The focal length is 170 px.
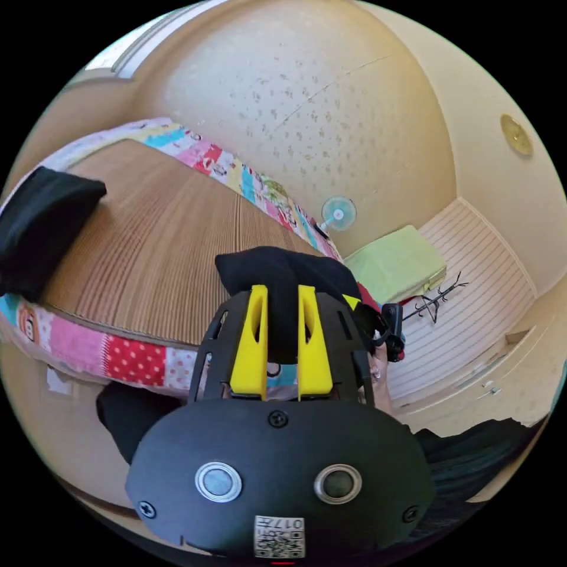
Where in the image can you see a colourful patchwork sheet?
(136,354)

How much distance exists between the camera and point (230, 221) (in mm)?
692

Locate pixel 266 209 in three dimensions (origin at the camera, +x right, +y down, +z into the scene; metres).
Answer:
(-0.149, -0.600, 1.183)

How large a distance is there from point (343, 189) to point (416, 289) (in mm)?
1996

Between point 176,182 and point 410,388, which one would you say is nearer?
point 176,182

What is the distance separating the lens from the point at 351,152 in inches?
58.92

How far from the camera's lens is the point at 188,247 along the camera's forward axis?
1.451 ft

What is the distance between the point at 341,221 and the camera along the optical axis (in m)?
1.89

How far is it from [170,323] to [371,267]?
303.9cm

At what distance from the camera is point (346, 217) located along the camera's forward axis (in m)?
1.85

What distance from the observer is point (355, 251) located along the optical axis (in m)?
2.93

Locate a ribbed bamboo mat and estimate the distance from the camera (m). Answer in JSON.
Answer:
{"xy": [159, 236], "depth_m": 0.381}

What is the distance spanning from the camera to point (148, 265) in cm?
31.8

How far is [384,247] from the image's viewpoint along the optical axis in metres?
2.69

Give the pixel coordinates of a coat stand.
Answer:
(437,297)

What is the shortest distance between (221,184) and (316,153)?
133.2 centimetres

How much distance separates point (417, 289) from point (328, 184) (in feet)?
7.14

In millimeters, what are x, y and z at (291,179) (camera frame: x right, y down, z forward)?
(61, -1294, 1737)

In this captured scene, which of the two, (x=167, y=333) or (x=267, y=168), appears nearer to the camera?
(x=167, y=333)

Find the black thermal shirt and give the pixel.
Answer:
[278,269]

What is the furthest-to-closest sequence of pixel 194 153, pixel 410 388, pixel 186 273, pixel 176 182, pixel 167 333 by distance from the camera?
1. pixel 410 388
2. pixel 194 153
3. pixel 176 182
4. pixel 186 273
5. pixel 167 333

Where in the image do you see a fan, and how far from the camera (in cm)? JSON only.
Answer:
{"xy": [338, 214], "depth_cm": 185.1}
